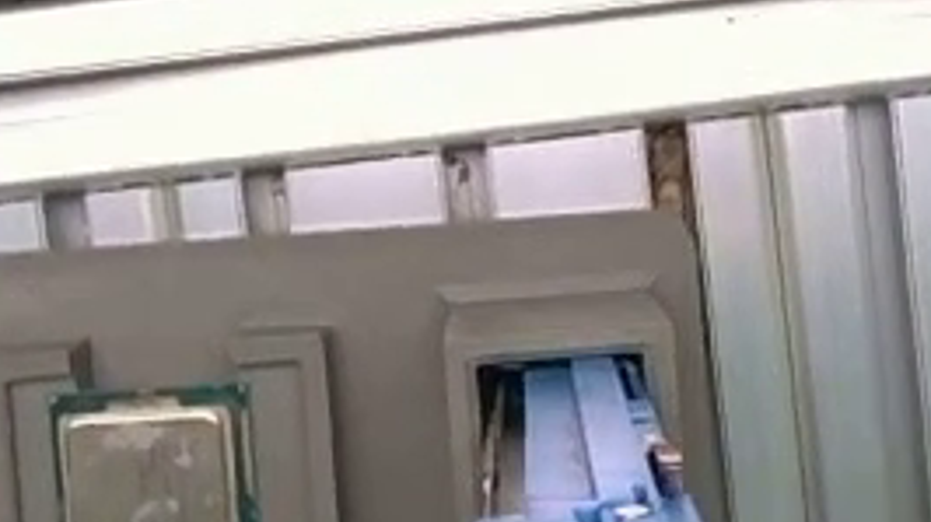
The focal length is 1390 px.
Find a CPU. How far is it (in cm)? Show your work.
Pixel: (155, 492)
Edge pixels: (56, 494), (248, 483)
Apparent span = √((248 - 56)² + (494 - 483)²) = 192 px
True span ≈ 3.6 cm
Depth = focal length × true span / apparent span = 1390 × 3.6 / 192 = 26.1 cm
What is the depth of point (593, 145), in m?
0.273
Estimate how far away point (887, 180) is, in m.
0.273
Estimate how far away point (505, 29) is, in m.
0.273
